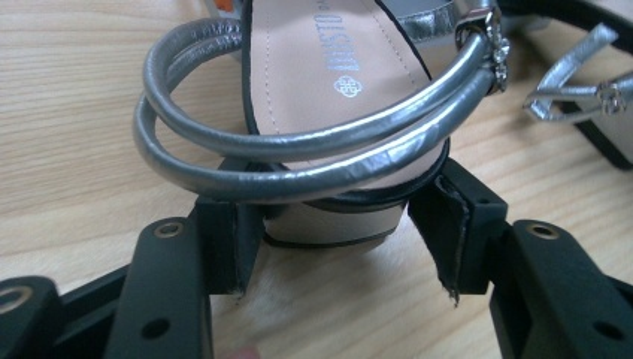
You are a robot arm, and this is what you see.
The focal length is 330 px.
<question>Give the depth of pixel (x=415, y=150) relative to the camera. I need it in cm. Just the number.</question>
<answer>6.9</answer>
<question>Looking at this photo, what's the depth of pixel (x=441, y=163) (cm)? Just the number.</question>
<answer>8.5</answer>
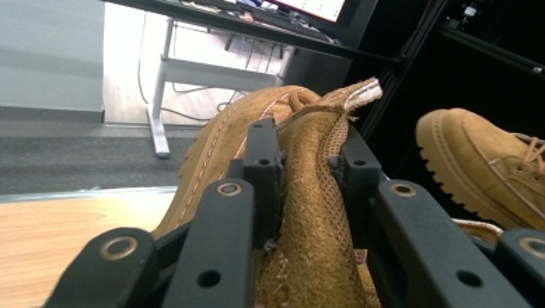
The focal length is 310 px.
<question>Give the depth of pixel (x=426, y=52) relative to the camera. I need it in cm. Just the number.</question>
<answer>139.4</answer>
<question>Looking at this photo, what's the depth of pixel (x=311, y=286) (cm)? Just the number.</question>
<answer>7.4</answer>
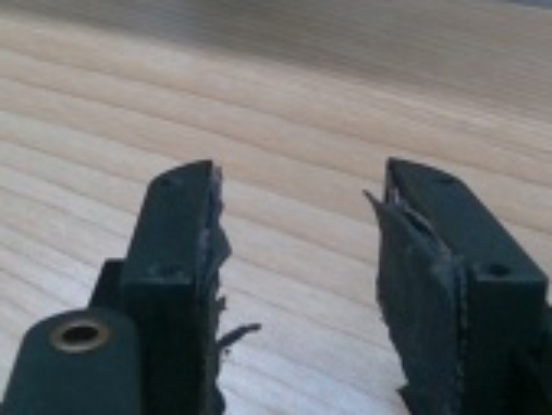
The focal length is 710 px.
<question>Give the depth of pixel (x=328, y=308) relative to the camera. I need it in cm. Just the number.</question>
<answer>14.0</answer>
<question>Looking at this photo, what's the depth of pixel (x=40, y=276) (cm)? Just the number.</question>
<answer>15.7</answer>
